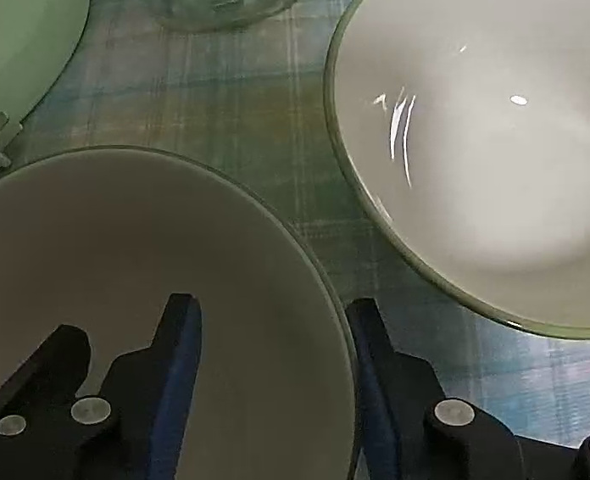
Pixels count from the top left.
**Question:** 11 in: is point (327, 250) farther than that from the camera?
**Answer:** No

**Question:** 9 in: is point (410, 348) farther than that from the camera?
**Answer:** No

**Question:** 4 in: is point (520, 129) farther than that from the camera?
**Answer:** Yes

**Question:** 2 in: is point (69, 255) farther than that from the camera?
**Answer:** Yes

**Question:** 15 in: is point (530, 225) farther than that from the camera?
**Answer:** No

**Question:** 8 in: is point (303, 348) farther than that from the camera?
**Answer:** No

